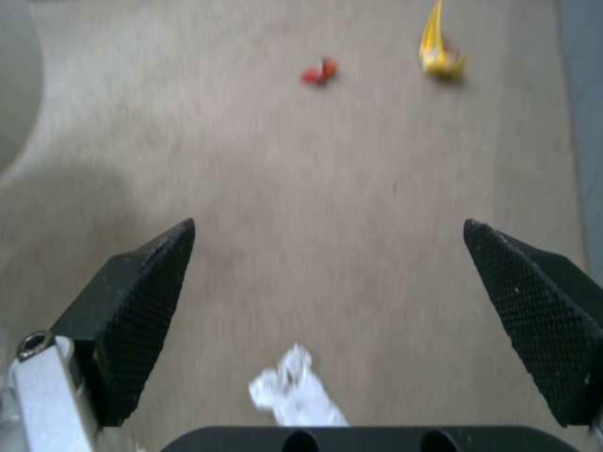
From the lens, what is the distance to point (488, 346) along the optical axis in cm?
31.9

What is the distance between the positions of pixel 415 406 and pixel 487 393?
75mm

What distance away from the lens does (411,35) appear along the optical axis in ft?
2.129

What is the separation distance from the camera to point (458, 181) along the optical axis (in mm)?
433

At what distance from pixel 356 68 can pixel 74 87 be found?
1.594 feet

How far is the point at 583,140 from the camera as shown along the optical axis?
490mm

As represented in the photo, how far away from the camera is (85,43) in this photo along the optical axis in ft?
1.899

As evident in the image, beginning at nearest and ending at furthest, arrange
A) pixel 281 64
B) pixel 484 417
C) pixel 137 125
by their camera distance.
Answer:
pixel 484 417 → pixel 137 125 → pixel 281 64

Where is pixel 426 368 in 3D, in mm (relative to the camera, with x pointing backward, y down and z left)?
(-305, 107, -126)

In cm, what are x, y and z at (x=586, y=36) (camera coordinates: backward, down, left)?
(-59.5, -27.9, -56.1)

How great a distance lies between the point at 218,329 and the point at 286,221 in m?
0.127

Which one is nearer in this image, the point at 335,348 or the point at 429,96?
the point at 335,348

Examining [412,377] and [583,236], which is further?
[583,236]

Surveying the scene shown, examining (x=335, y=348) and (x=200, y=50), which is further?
(x=200, y=50)

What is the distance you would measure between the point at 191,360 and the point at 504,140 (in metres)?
0.510

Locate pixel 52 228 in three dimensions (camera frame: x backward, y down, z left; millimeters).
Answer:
(-365, 3, 298)

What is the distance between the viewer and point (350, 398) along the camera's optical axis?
11.37 inches

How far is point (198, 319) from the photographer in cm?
31.9

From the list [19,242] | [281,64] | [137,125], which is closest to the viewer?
[19,242]

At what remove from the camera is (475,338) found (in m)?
0.322

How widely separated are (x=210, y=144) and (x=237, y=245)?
0.146 metres

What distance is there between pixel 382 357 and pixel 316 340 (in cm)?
6.8

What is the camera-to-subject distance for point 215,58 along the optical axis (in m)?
0.569
